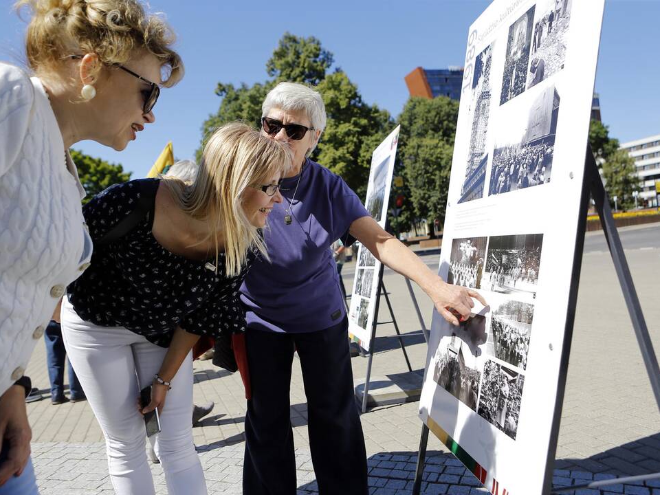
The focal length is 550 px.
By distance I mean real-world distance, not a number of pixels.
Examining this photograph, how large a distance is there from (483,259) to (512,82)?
0.67 metres

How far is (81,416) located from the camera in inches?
210

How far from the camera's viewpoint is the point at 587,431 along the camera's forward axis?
12.0 feet

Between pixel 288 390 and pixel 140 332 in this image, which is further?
pixel 288 390

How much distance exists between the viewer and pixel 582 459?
3.23 m

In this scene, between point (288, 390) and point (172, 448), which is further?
point (288, 390)

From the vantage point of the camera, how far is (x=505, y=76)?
217 cm

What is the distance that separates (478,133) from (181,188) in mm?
1265

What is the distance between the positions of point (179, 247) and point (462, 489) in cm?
207

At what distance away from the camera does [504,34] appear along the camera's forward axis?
2.21m

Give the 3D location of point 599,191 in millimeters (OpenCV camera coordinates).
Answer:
(814, -170, 1691)

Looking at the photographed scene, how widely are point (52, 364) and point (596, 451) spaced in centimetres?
533

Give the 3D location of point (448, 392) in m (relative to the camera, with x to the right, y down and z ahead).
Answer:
(0.48, 0.59, 2.25)

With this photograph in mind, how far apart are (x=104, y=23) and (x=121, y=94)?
16 cm

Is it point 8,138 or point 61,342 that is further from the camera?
point 61,342

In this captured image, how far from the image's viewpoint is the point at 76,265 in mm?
1186

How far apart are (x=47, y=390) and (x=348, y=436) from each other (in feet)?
18.2

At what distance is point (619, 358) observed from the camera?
5.49 meters

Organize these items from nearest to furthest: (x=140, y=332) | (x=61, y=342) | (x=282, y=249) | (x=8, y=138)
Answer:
(x=8, y=138) < (x=140, y=332) < (x=282, y=249) < (x=61, y=342)

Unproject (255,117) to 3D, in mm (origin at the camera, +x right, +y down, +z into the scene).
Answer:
(-3674, -6407, 26983)

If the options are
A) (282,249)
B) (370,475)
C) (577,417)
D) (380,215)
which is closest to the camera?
(282,249)

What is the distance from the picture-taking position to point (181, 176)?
12.6 feet

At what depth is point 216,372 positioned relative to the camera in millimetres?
6864
